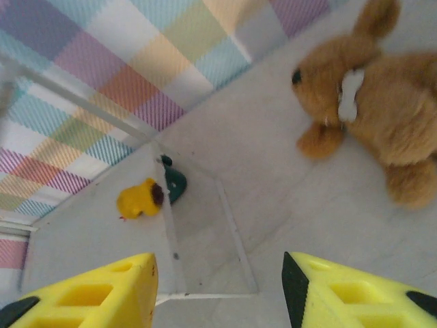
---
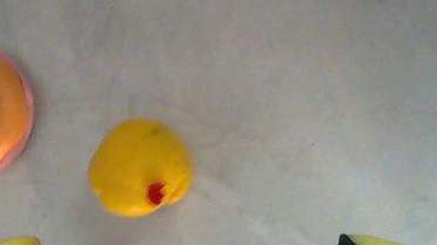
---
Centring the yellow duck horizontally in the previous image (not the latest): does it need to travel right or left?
Right
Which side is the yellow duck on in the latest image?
Left
